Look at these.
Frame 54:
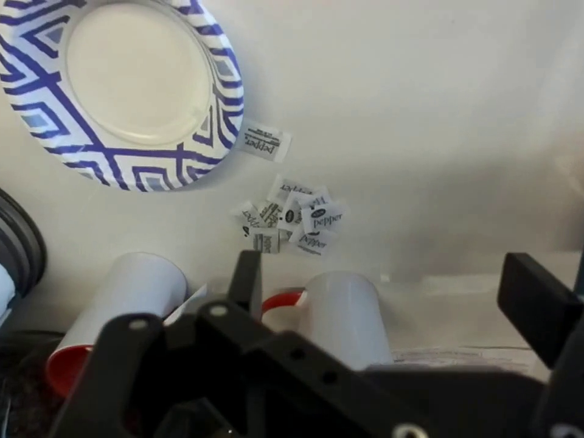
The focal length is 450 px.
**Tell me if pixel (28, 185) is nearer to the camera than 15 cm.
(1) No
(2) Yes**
1

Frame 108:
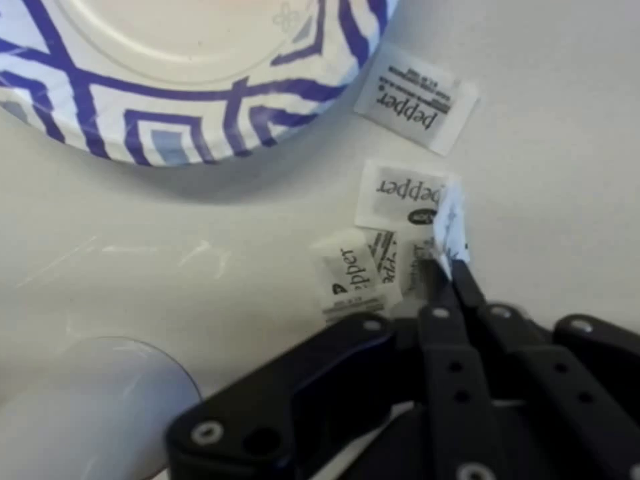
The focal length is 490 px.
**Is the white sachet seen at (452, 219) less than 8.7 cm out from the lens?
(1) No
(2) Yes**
1

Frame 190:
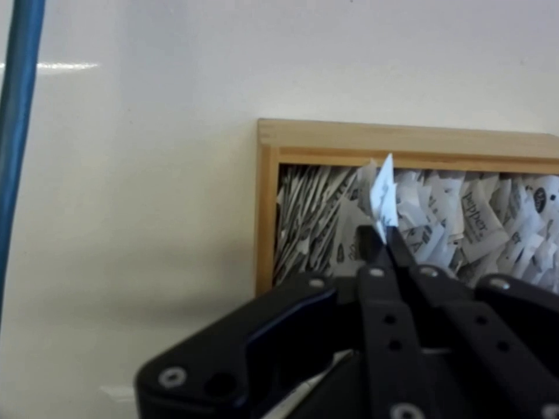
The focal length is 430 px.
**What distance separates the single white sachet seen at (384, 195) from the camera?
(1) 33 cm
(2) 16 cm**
2

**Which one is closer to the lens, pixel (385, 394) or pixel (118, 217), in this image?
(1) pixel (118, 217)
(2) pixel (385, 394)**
2

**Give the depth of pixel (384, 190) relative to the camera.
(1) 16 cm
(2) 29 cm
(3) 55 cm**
1

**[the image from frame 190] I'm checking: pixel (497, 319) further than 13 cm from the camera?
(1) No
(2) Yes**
1

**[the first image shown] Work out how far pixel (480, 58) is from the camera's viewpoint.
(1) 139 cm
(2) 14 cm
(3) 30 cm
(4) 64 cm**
3

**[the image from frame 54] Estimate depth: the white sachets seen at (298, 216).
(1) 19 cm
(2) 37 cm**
2

